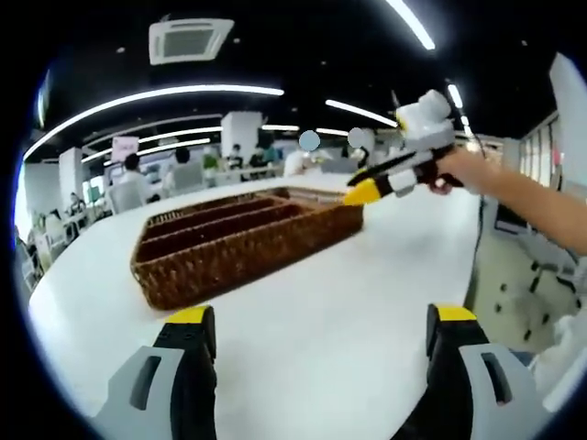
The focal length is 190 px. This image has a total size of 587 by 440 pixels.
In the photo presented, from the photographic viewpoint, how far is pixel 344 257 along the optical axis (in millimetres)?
239

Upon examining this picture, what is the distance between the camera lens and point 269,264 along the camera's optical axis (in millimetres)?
213

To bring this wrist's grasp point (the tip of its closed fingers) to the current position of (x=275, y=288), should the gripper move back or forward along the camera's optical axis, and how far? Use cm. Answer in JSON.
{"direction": "forward", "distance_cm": 5.9}

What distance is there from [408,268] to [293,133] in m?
4.48

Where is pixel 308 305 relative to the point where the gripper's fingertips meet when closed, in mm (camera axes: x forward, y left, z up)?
(35, 0, -19)

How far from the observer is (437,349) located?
0.06 m

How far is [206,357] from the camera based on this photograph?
6.5 cm

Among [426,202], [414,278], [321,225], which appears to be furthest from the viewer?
[426,202]

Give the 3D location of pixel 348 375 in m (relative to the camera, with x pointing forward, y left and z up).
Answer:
(0.093, -0.023, -0.093)

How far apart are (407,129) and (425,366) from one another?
0.24 m

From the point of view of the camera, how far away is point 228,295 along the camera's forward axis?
171 mm

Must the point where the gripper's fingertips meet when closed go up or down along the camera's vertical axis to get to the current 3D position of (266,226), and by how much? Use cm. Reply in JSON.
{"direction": "up", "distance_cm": 4.9}

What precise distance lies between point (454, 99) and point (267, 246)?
4.48m

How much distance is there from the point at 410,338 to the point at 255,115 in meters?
4.33

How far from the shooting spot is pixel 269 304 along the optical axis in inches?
6.31

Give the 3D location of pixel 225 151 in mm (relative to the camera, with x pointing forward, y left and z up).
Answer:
(3452, 1751, 1495)

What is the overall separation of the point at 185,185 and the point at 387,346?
242.8 centimetres

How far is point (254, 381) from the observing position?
0.288ft

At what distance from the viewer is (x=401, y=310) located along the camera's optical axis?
142 millimetres

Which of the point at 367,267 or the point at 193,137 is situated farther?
the point at 193,137

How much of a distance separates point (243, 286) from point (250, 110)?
438.8 centimetres

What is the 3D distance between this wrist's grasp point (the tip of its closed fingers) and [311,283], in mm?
66

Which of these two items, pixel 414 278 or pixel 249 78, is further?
pixel 249 78

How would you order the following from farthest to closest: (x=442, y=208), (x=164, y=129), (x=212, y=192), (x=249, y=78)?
1. (x=164, y=129)
2. (x=249, y=78)
3. (x=212, y=192)
4. (x=442, y=208)

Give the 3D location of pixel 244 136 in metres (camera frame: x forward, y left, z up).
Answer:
(3.450, 1.355, 1.800)

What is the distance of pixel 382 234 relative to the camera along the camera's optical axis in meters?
0.30

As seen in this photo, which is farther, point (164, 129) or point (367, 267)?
point (164, 129)
